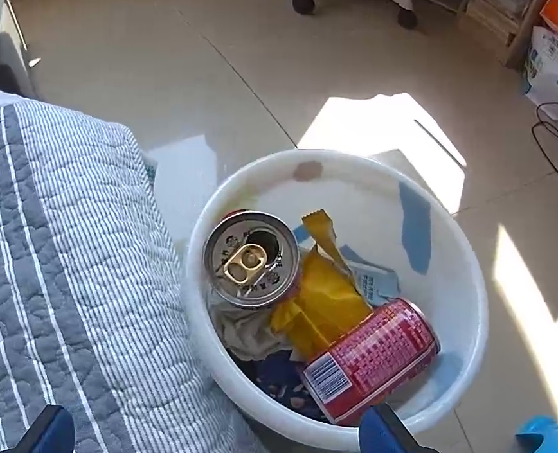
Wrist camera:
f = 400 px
How far from the camera would you say the spot at pixel (152, 435) is? Tell me briefly.

7.3 inches or so.

Estimate the distance between the camera and the spot at pixel (62, 259). Answer in a sentence.

I'd say 9.2 inches.

For this photo, is the spot at pixel (229, 266) or the spot at pixel (171, 324) closer to the camera? Answer in a sentence.

The spot at pixel (229, 266) sits closer.

Do you think the spot at pixel (95, 171) or the spot at pixel (89, 290) is closer to the camera? Tell me briefly.

Looks like the spot at pixel (89, 290).

distance from camera to the spot at pixel (324, 342)? Answer in a sentence.

The camera is 9.9 inches from the spot at pixel (324, 342).

